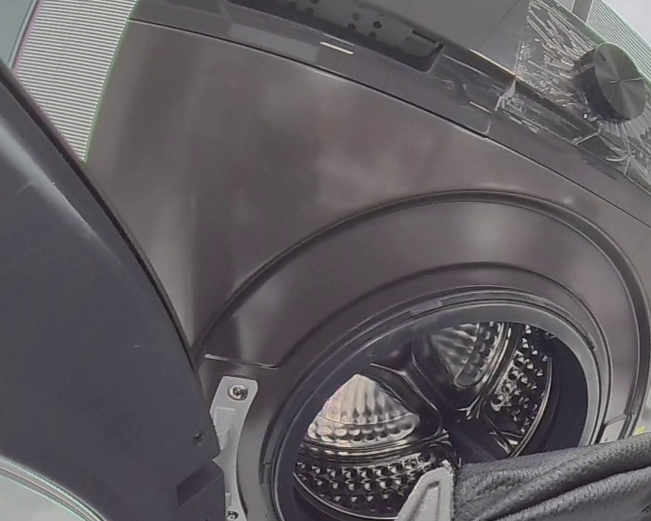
For the spot at (x=140, y=329) and the spot at (x=609, y=67), which is farther from the camera?
the spot at (x=609, y=67)

Determine whether the spot at (x=261, y=328) is positioned at a distance of less than 16 centimetres from the camera.
nope

I want to know how far the spot at (x=534, y=120) is from the camera. Roughly is fine.
about 19 centimetres

